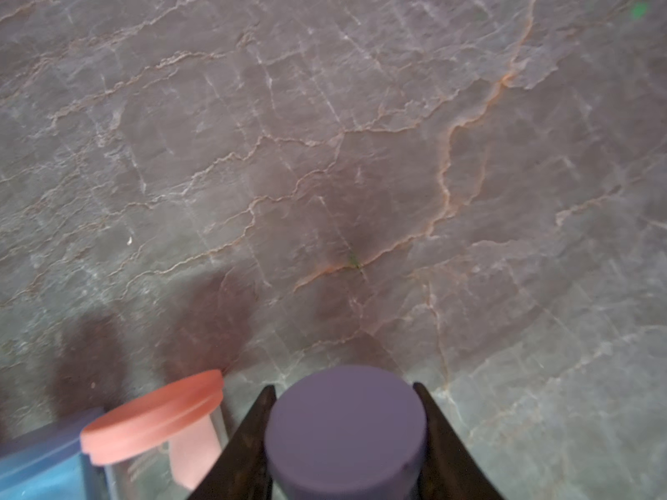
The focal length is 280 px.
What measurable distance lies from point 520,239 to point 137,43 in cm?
21.1

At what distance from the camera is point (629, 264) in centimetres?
12.5

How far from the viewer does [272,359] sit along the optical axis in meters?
0.126

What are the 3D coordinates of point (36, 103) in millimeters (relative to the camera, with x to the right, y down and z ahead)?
(-151, -70, 142)

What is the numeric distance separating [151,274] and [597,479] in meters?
0.210

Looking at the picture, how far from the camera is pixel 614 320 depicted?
0.123m

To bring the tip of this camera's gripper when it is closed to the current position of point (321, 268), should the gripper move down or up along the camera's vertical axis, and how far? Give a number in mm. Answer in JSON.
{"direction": "up", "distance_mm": 40}

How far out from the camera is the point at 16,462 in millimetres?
94

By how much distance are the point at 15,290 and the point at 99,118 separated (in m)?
0.087

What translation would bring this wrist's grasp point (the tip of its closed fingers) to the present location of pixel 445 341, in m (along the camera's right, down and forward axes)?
(0.050, -0.011, 0.029)

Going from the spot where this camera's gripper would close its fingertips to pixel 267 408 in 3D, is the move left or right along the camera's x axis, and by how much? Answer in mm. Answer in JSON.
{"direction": "left", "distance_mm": 19}

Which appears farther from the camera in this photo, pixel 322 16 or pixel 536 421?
pixel 322 16

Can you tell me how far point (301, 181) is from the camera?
0.438 feet

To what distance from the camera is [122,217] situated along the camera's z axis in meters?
0.135

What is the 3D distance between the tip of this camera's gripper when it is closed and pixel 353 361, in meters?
0.031

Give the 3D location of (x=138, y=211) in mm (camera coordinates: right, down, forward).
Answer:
(-93, -18, 135)

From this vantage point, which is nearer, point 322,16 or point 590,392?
point 590,392

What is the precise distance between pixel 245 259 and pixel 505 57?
15.7 cm

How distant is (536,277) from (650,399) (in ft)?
0.214

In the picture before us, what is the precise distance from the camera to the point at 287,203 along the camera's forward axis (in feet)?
0.436

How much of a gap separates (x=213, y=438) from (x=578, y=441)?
0.496ft

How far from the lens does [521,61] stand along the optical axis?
0.443 feet

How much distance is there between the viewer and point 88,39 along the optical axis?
144mm

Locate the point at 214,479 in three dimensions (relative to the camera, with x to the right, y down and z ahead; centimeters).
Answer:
(-2.6, 4.7, 6.2)
